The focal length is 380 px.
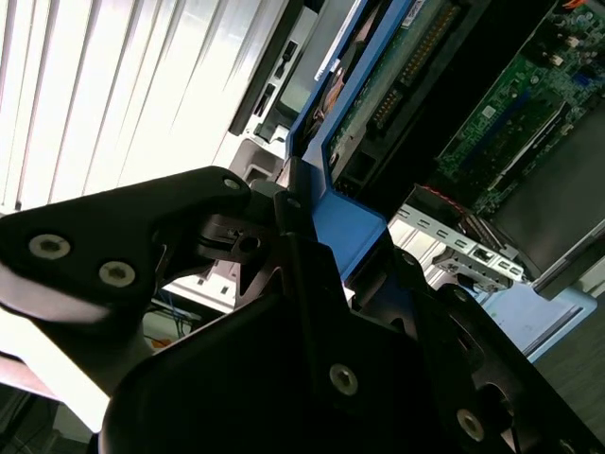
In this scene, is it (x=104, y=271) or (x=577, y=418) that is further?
(x=577, y=418)

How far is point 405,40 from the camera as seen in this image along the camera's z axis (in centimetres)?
12.9

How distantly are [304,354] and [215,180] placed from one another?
0.06 metres

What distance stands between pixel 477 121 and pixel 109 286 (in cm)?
46.7

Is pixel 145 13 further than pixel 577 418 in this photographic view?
Yes

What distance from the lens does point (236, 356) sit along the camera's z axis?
67 mm

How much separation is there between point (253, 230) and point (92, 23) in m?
0.43

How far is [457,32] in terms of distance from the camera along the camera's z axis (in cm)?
11.7

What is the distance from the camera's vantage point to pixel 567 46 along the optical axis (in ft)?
1.25

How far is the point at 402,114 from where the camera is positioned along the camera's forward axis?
12.9 cm

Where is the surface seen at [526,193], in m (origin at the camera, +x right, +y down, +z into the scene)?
(0.282, -0.039, 0.465)

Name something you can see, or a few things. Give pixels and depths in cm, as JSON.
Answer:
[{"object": "motherboard", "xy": [515, 119], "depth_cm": 41.0}]

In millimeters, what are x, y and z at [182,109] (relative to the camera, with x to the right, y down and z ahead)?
(-144, -140, 452)

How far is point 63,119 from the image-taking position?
461 mm

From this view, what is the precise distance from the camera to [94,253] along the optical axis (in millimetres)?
69

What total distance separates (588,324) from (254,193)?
2230 millimetres

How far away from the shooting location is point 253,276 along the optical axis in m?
0.11

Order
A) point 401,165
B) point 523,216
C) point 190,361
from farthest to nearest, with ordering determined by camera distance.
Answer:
point 523,216 > point 401,165 > point 190,361
